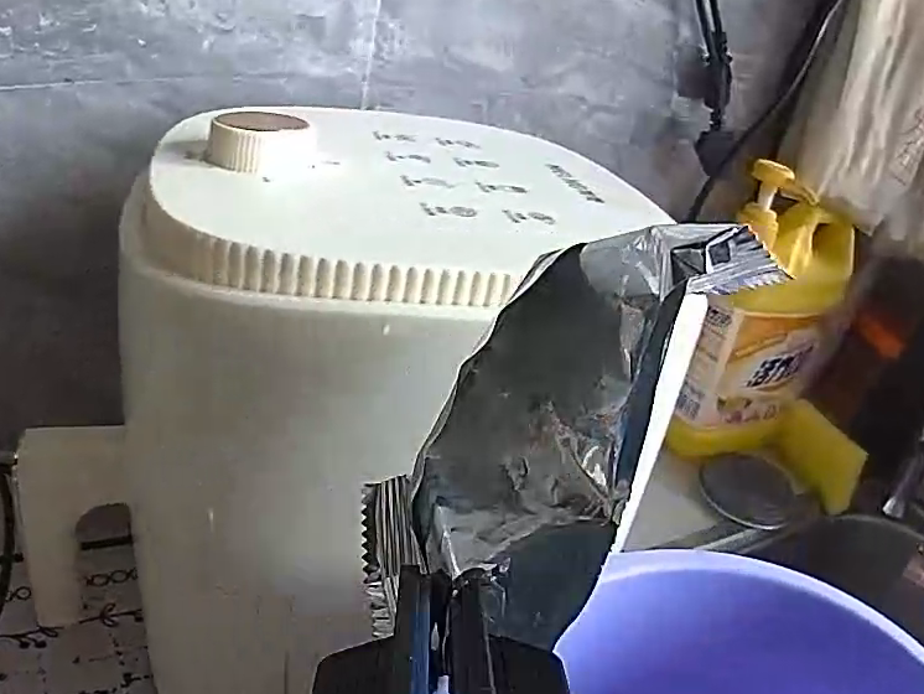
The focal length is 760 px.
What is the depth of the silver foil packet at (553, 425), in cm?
13.3
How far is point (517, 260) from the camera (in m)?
0.206
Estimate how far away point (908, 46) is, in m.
0.442
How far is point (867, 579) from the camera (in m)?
0.554
